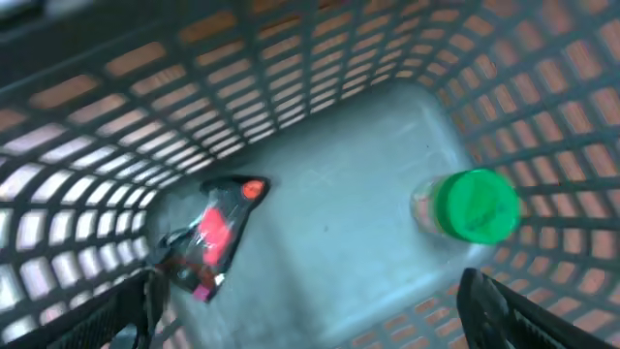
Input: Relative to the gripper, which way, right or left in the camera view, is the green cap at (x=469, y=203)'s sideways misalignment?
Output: right
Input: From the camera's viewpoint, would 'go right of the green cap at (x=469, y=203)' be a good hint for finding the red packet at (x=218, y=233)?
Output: no
